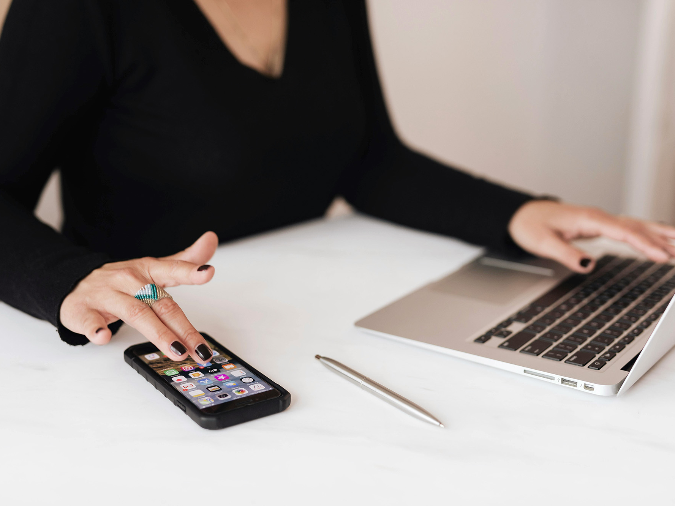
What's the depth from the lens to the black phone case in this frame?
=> 0.756 m
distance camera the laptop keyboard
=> 0.932 m
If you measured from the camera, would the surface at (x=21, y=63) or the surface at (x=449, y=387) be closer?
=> the surface at (x=449, y=387)
